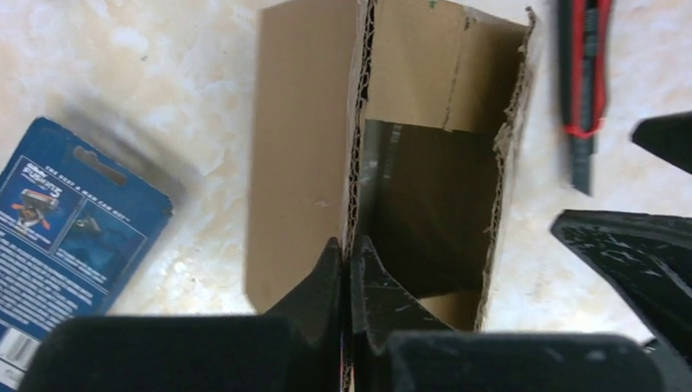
- distance pixel [508, 243] and pixel [495, 290]
Give it in cm. Roughly is fine. Just the number.
= 4
- Tell me which of pixel [633, 105] and pixel [413, 120] is more distant from the lens.
= pixel [633, 105]
- Estimate how far from the lens pixel [495, 290] is. Give it in cm. Roughly is fine. Just the number.
= 34
- How far is pixel [189, 153] from me, looking through this camera, in cm? Roughly is fine. Just the number.
= 31
- How far is pixel [189, 153] to pixel [498, 74], in cm? Roughly is fine. Just the number.
= 22
- What's the depth of pixel [30, 241] in this frame, in cm? Roughly is fine. Just the number.
= 29
- Does the camera see pixel [498, 74] at a greater distance than pixel [508, 243]? Yes or no?
= No.
